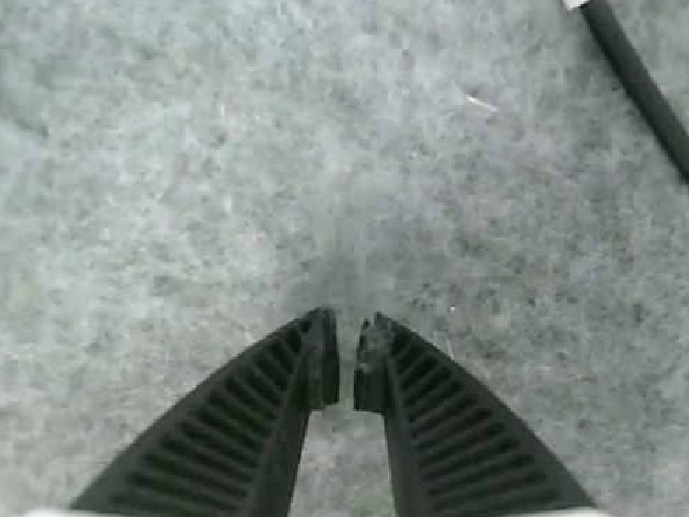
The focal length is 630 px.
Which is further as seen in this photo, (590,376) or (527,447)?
(590,376)

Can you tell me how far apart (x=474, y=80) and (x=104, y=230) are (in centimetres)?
7.7

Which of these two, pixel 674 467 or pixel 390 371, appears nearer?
pixel 390 371

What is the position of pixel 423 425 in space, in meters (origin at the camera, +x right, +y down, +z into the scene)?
(0.012, 0.025, 0.096)

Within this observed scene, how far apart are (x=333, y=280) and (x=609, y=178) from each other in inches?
2.42

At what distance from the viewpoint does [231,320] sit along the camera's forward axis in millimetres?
128

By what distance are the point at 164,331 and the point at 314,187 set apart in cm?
4.1

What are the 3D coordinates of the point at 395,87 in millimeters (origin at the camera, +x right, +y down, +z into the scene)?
(10, -34, 123)

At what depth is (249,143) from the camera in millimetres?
122

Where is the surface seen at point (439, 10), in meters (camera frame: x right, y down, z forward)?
(0.018, -0.048, 0.121)

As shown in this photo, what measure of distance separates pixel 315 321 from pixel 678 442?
0.289 feet

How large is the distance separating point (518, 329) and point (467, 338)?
1.1cm

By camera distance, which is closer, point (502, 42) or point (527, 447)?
point (527, 447)

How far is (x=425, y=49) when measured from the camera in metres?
0.12

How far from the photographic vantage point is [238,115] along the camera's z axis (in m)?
0.12

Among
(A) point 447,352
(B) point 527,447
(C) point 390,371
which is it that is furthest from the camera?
(A) point 447,352

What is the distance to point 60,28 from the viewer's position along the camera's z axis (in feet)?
0.38

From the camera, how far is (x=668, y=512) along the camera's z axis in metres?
0.14

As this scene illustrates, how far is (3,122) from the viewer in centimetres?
11.8

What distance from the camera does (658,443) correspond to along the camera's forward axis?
142mm

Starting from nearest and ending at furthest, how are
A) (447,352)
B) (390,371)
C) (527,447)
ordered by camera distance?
(527,447)
(390,371)
(447,352)

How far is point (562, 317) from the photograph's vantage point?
135 millimetres

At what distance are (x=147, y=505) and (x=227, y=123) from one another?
6.9cm
